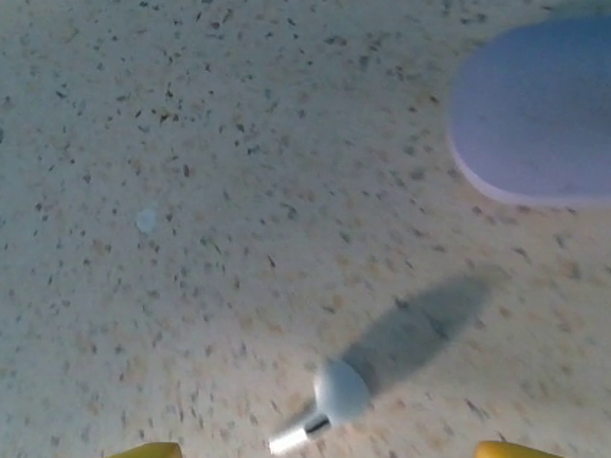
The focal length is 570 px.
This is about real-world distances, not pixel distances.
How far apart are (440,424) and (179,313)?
0.082 m

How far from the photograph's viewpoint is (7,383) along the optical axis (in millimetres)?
183

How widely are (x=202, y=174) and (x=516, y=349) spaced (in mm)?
102

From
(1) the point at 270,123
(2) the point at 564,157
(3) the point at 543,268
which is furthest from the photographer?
(1) the point at 270,123

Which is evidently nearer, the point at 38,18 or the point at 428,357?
the point at 428,357

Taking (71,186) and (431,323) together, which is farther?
(71,186)

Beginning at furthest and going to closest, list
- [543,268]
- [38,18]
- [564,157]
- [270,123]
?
[38,18], [270,123], [543,268], [564,157]

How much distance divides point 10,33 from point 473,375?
186mm

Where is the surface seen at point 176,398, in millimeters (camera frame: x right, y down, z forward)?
(-39, 51, 167)

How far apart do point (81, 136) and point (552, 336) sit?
0.504ft

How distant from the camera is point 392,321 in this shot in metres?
0.152

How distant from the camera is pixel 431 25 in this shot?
0.519 feet

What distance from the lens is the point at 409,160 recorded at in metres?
0.156

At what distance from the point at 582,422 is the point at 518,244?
48 mm

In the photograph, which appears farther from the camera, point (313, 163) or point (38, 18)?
point (38, 18)

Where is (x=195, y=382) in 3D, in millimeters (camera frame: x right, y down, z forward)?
(-33, 46, 166)

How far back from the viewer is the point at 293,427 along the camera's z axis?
15.6cm

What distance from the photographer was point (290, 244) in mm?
162

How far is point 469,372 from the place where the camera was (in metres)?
0.145

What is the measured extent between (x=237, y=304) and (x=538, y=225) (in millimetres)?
86

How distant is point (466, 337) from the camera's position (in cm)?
14.6

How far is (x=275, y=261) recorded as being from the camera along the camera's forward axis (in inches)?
6.42

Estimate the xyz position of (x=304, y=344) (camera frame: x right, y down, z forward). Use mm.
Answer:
(0, 33, 158)
